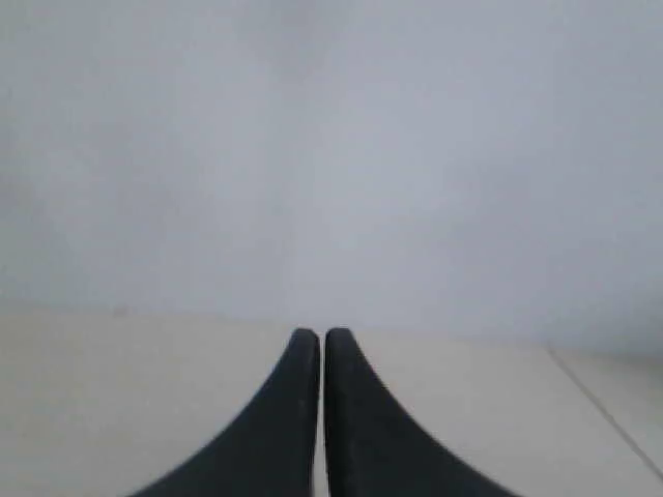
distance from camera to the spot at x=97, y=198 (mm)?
Approx. 630 millimeters
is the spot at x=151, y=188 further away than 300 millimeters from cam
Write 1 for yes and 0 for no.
1
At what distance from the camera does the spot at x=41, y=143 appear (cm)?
Approx. 61.1 centimeters
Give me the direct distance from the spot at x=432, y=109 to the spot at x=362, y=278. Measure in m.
Approx. 0.226 meters
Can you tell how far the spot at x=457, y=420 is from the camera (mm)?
Approx. 500 millimeters
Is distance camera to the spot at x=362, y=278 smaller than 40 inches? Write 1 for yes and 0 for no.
1
